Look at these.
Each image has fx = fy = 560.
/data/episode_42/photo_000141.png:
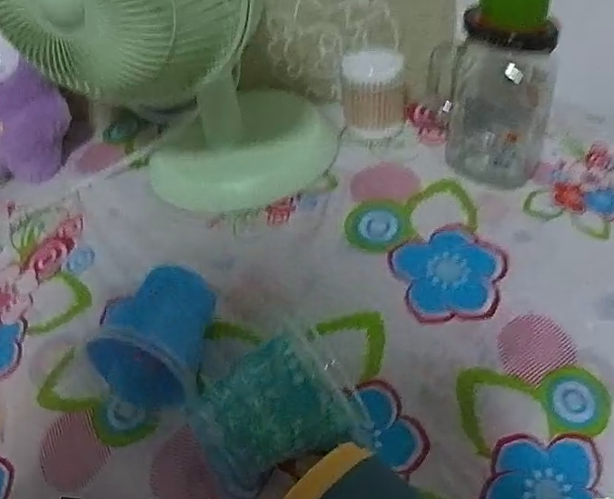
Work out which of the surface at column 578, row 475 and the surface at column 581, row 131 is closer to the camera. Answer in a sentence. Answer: The surface at column 578, row 475 is in front.
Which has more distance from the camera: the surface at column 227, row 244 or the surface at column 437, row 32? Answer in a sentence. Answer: The surface at column 437, row 32, it's more distant.
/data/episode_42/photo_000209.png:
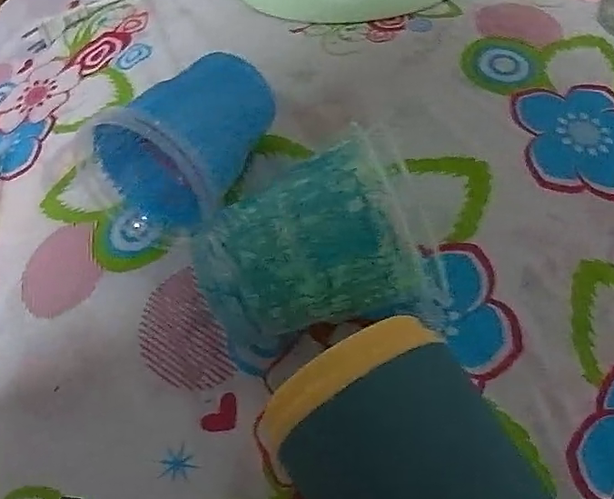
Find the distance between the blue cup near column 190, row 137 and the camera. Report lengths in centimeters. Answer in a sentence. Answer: That's 22.1 centimeters.
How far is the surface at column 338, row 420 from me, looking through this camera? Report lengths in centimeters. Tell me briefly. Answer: Looks like 15.4 centimeters.
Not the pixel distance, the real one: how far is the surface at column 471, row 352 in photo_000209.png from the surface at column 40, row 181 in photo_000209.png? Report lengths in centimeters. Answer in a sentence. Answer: I'd say 26.3 centimeters.
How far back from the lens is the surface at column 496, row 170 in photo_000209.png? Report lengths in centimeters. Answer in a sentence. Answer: It's about 26.5 centimeters away.
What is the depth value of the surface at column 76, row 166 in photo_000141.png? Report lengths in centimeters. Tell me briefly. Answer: About 54.7 centimeters from the camera.
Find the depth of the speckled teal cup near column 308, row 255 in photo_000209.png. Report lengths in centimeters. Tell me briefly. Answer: Roughly 18.6 centimeters from the viewpoint.
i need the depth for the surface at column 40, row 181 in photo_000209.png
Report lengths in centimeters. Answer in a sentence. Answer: It's 31.4 centimeters away.
